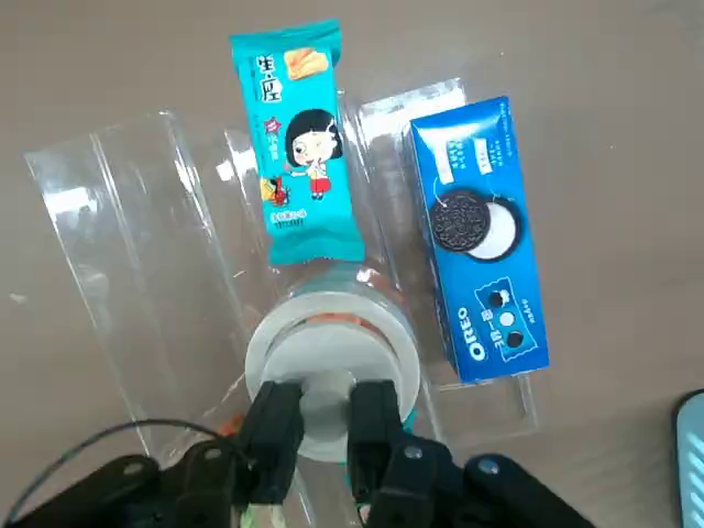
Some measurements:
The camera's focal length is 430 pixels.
The teal snack packet or the blue biscuit box: which one is farther away from the camera?
Answer:
blue biscuit box
What's the span of the blue biscuit box along its longest direction (inches)? Roughly is fine. Just the number.
Answer:
7
width check, the blue biscuit box vs 1 inch: is it wider
Answer:
yes
